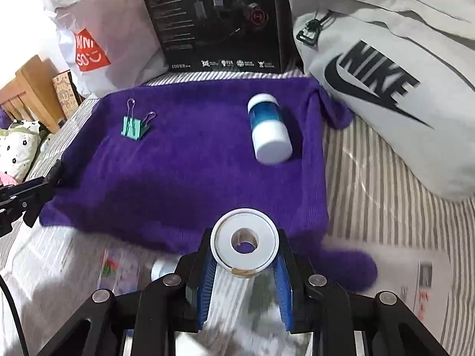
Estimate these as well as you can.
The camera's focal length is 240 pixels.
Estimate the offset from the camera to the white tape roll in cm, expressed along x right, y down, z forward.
(-0.3, 2.2, 10.2)
